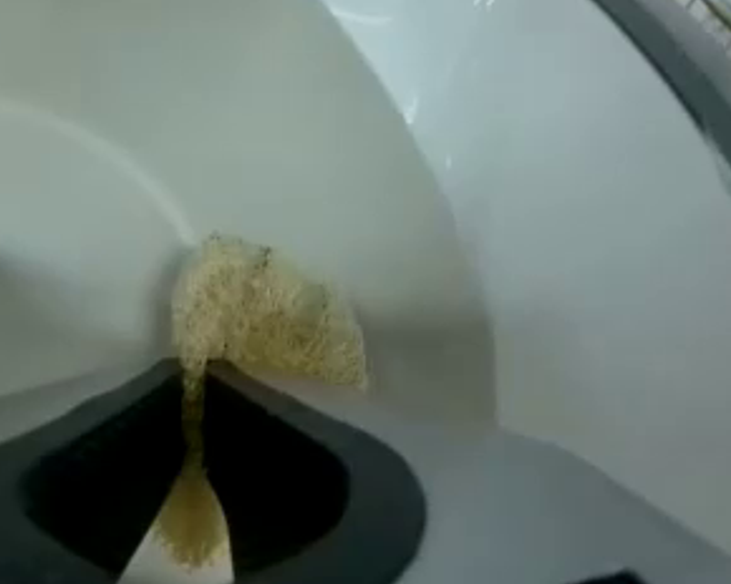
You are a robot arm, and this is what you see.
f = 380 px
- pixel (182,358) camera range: 108mm
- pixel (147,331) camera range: 128mm
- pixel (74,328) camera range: 109mm
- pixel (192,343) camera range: 110mm
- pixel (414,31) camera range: 147mm
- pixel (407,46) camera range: 148mm
